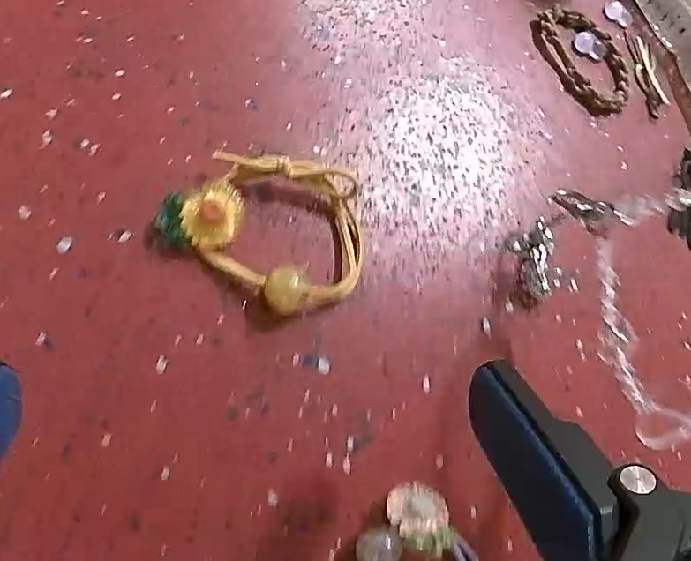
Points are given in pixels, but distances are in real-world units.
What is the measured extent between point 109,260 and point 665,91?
28.3 cm

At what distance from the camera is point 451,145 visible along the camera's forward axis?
19.4cm

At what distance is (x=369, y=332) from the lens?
0.549 feet

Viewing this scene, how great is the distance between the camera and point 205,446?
0.476ft

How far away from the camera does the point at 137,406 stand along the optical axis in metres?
0.142

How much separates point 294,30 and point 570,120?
125mm

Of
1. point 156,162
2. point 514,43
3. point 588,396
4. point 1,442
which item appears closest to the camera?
point 1,442

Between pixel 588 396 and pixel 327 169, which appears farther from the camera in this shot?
pixel 588 396

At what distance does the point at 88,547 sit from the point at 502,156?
7.59 inches

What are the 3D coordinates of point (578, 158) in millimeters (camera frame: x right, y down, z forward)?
(101, -48, 212)

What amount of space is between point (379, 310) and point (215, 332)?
51 mm

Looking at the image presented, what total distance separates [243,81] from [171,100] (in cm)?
2.6

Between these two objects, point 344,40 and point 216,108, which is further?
point 344,40

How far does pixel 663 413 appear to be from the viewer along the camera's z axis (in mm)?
194

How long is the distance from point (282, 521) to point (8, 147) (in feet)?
0.475

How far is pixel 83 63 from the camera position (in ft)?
0.531

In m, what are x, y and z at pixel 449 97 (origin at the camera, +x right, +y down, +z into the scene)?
(0.042, -0.069, 0.200)

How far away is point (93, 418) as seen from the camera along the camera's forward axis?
0.138 m

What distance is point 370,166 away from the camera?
0.182 m

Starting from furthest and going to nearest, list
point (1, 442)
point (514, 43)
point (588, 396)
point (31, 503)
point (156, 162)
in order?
1. point (514, 43)
2. point (588, 396)
3. point (156, 162)
4. point (31, 503)
5. point (1, 442)

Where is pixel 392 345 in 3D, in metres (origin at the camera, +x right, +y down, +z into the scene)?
(0.015, 0.020, 0.168)

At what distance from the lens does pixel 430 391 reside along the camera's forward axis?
0.168 meters
